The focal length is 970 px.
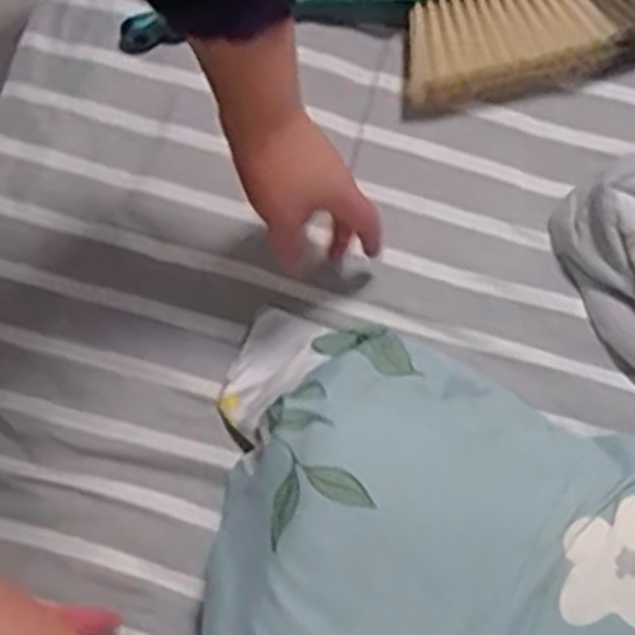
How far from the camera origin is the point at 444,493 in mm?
539

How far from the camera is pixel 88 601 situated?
2.049 ft

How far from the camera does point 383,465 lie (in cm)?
54.7

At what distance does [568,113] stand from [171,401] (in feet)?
1.18

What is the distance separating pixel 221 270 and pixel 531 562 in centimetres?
30.4

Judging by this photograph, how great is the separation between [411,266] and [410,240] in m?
0.02

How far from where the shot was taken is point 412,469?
547mm

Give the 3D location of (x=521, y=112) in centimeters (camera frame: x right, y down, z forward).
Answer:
(15.4, -15.4, 72.3)

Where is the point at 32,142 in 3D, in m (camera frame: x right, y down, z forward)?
(-0.203, -0.125, 0.733)

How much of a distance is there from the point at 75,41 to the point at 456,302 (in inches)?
13.65

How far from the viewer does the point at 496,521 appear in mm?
529

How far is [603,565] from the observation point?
20.47 inches

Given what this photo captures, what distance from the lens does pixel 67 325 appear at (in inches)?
27.44

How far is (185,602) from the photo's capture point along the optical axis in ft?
2.05

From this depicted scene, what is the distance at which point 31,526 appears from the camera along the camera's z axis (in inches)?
25.25

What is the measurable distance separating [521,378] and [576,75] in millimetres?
241

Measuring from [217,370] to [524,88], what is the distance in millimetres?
310

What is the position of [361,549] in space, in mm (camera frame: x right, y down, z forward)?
(25, 128, 533)
